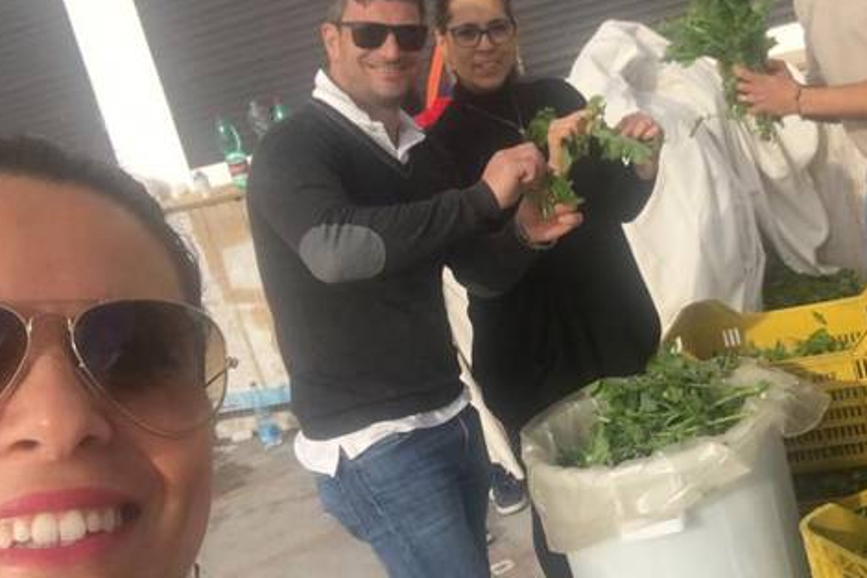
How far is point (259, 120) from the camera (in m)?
7.16
